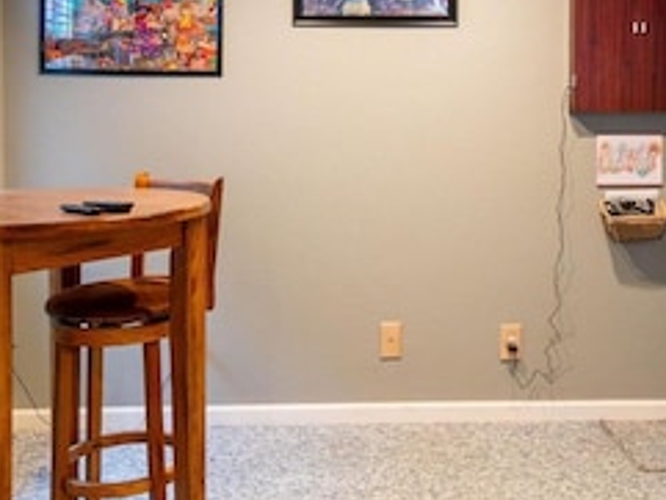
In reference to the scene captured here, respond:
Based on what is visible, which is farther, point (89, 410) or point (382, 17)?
point (382, 17)

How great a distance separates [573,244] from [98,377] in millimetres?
1868

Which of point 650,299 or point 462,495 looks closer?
point 462,495

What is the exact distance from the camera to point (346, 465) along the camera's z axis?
3.07m

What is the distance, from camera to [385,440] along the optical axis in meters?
3.29

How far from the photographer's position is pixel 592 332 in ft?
11.2

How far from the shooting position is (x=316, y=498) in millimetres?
2807

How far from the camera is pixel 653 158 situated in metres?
3.32

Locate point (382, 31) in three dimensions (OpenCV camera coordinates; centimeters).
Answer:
(20, -86, 331)

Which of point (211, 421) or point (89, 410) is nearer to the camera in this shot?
point (89, 410)

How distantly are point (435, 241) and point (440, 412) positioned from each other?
27.1 inches

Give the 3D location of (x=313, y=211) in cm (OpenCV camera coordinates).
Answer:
(-7, -16, 340)

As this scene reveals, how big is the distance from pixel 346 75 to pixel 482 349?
1.22 m

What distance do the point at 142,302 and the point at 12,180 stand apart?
1.37m

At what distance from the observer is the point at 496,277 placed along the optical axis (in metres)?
3.41

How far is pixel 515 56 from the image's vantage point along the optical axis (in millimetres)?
3295

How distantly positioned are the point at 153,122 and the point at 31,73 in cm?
49

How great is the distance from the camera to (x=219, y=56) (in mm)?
3333

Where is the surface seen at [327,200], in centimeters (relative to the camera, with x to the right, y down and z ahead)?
(-1, -20, 339)

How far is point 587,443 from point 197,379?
1.69m

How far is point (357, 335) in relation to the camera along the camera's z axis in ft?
11.3
